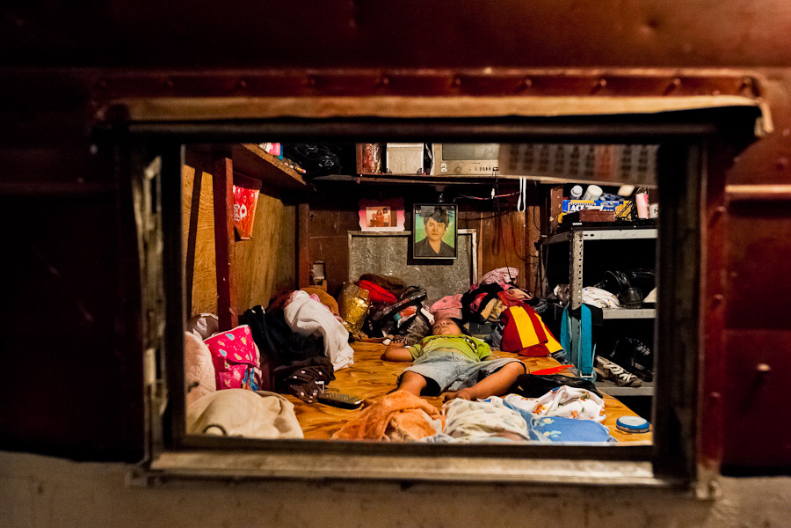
how about the crumpled clothing seen at (243, 415), is it farther than 100 inches from the camera
(A) Yes
(B) No
-> (B) No
distance the spot at (720, 335) and the orange blanket seen at (391, 420)
(A) 19 inches
(B) 38 inches
-> (B) 38 inches
How far off is the orange blanket seen at (391, 420) from whoever took this picture?
(A) 61 inches
(B) 91 inches
-> (A) 61 inches
Which is closer to where the photo was taken from, the spot at (402, 77) or the white towel seen at (321, 326)?
(A) the white towel seen at (321, 326)
(B) the spot at (402, 77)
-> (B) the spot at (402, 77)
The white towel seen at (321, 326) is how far from the crumpled clothing seen at (243, 415)?
(A) 10 inches
(B) 73 inches
(C) 19 inches
(D) 38 inches
-> (D) 38 inches
